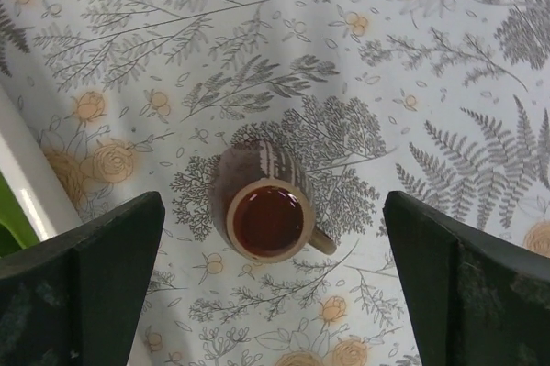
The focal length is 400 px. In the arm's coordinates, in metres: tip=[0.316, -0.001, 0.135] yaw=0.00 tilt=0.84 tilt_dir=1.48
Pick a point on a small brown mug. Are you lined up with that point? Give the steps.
Small brown mug: pixel (262, 209)
Spot straight below the gripper: (265, 185)
Error right in the picture ≈ -0.001 m
Error up in the picture ≈ -0.011 m
Picture right, in the arm's axes = (cos(yaw), sin(yaw)) = (cos(0.00), sin(0.00)) = (1.000, 0.000)
Picture up, in the arm's axes = (-sin(yaw), cos(yaw)) = (0.000, 1.000)
Move = error right * picture right + error up * picture up = -0.001 * (1.000, 0.000) + (-0.011) * (0.000, 1.000) = (-0.001, -0.011) m
Target = tip + move = (0.316, -0.001) + (-0.001, -0.011) = (0.315, -0.012) m
Length of the move = sqrt((-0.001)^2 + (-0.011)^2) = 0.011 m
Lined up (within 0.02 m)? 0.011 < 0.02, so yes
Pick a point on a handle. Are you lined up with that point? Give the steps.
Handle: pixel (321, 242)
Spot straight below the gripper: (265, 185)
Error right in the picture ≈ 0.045 m
Error up in the picture ≈ -0.050 m
Picture right, in the arm's axes = (cos(yaw), sin(yaw)) = (cos(0.00), sin(0.00)) = (1.000, 0.000)
Picture up, in the arm's axes = (-sin(yaw), cos(yaw)) = (0.000, 1.000)
Move = error right * picture right + error up * picture up = 0.045 * (1.000, 0.000) + (-0.050) * (0.000, 1.000) = (0.045, -0.050) m
Target = tip + move = (0.316, -0.001) + (0.045, -0.050) = (0.361, -0.051) m
Length of the move = sqrt(0.045^2 + (-0.050)^2) = 0.067 m
Lined up (within 0.02 m)? 0.067 >= 0.02, so no
